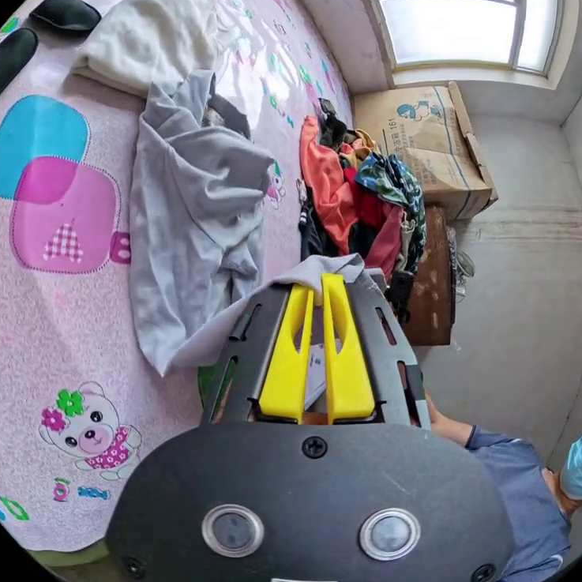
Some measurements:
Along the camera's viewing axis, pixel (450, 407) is 157 cm out.
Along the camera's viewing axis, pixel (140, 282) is 22 cm out.
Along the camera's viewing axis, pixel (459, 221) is 152 cm out.
